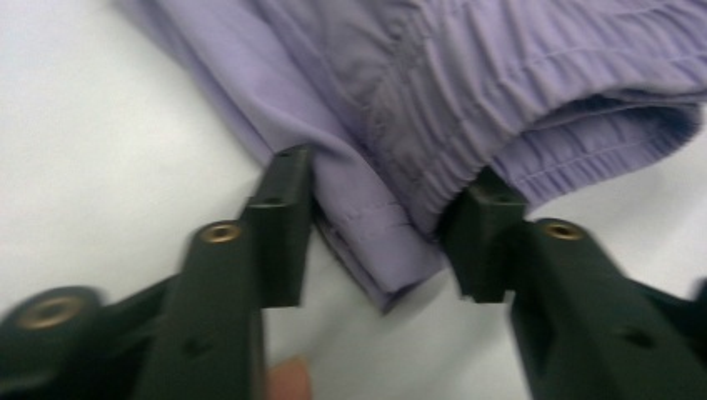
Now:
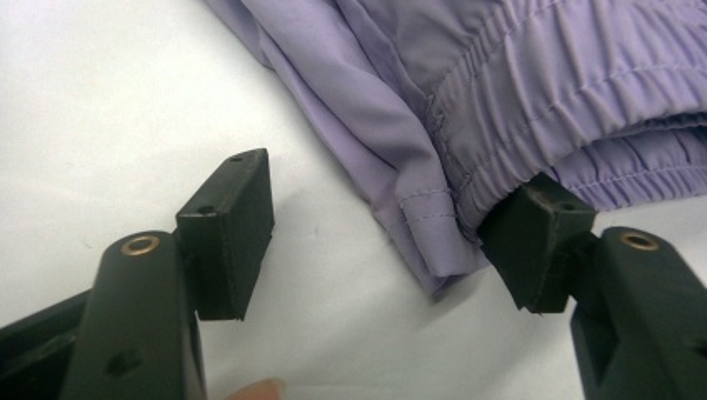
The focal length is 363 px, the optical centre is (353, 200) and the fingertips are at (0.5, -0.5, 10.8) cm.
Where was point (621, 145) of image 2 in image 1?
[559, 133]
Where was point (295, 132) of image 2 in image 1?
[234, 154]
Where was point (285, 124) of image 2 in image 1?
[222, 145]
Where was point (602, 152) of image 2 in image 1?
[544, 141]
